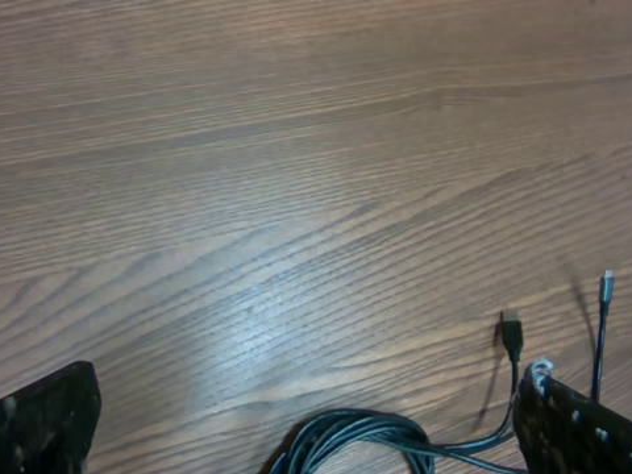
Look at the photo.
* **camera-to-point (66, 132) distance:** 33 cm
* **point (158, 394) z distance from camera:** 29 cm
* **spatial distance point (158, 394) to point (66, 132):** 21 cm
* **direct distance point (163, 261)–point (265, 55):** 21 cm
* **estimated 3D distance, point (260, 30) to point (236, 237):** 21 cm
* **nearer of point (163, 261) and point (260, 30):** point (163, 261)
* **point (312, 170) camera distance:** 37 cm
